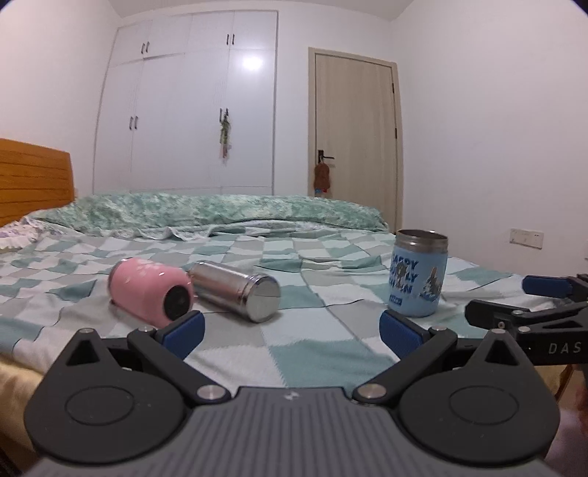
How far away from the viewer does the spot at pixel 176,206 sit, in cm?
It's roughly 120 centimetres from the lens.
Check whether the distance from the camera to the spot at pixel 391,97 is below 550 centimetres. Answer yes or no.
Yes.
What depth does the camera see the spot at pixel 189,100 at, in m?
The spot at pixel 189,100 sits about 2.07 metres away.
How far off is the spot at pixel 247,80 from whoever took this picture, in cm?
I'd estimate 211 centimetres.
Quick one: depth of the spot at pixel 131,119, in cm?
That's 201 centimetres.
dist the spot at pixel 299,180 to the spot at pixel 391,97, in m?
The distance is about 1.29 metres.
